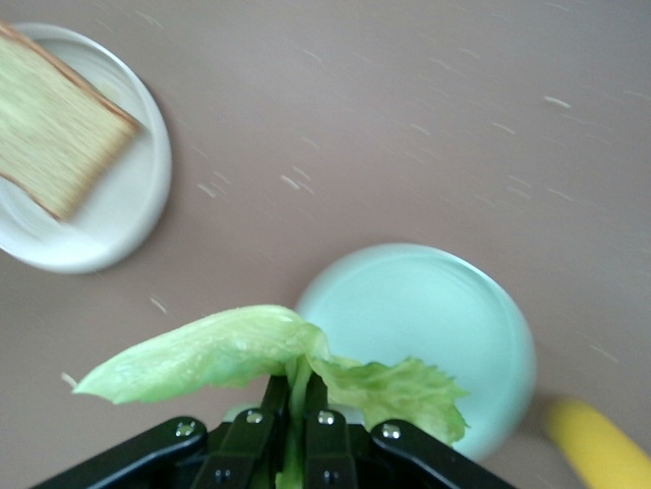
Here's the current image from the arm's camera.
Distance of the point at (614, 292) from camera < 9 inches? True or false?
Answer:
False.
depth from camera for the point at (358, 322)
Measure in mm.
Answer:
Around 351 millimetres.
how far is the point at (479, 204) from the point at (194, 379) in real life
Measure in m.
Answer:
Around 0.27 metres.
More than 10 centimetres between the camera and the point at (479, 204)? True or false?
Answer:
True.
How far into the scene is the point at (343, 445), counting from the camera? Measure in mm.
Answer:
Around 103 millimetres.
